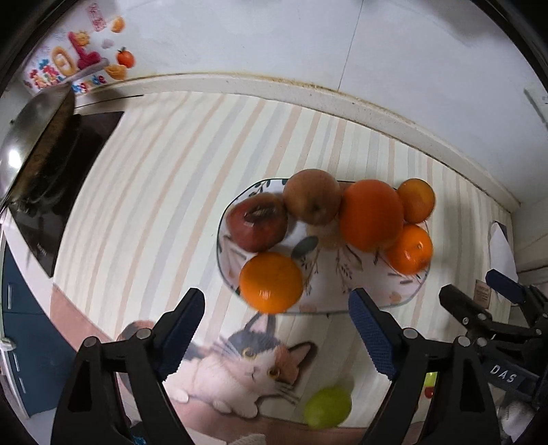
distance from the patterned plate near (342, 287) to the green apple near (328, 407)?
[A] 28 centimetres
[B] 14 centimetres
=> [B] 14 centimetres
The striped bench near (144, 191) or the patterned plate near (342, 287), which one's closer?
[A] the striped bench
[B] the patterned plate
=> [B] the patterned plate
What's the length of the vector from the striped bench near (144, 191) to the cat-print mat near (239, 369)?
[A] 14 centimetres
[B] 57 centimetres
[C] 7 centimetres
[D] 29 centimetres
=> [D] 29 centimetres
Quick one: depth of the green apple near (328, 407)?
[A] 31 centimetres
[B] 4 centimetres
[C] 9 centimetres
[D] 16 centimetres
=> [D] 16 centimetres
